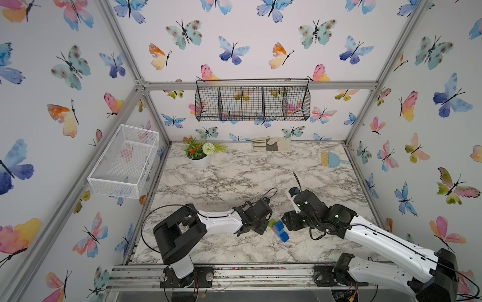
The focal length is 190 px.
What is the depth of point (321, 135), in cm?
124.4
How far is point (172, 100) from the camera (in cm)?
103.7
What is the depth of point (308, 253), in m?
0.815
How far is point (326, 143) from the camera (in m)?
1.236
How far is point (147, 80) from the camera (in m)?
0.947
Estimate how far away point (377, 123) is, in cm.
99.3
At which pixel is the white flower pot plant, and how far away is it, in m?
(198, 152), 0.987 m
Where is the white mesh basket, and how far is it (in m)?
(127, 158), 0.894 m
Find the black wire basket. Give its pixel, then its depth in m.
(228, 99), 0.992 m
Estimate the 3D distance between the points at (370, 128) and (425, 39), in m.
0.432
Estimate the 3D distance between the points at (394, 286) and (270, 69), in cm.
92.3
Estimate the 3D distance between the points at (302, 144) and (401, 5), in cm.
74.3
